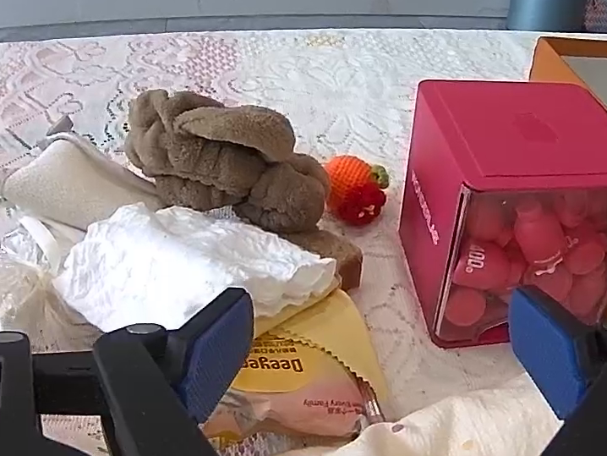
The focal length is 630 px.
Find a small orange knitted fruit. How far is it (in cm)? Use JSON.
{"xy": [355, 183], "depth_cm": 43.2}
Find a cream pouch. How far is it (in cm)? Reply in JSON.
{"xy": [66, 185], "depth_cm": 34.7}
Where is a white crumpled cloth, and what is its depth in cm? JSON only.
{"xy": [184, 261], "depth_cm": 28.1}
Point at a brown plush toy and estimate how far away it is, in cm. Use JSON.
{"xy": [226, 156], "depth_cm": 34.9}
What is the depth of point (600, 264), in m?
0.34
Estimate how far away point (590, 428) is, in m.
0.07
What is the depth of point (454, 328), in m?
0.35
